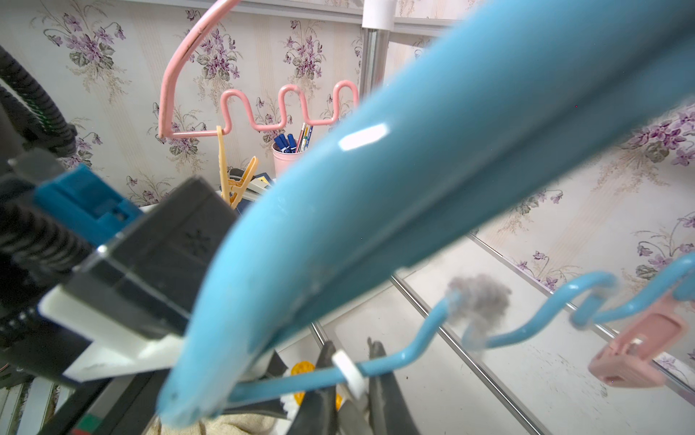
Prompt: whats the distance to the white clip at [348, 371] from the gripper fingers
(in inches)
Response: roughly 0.7 inches

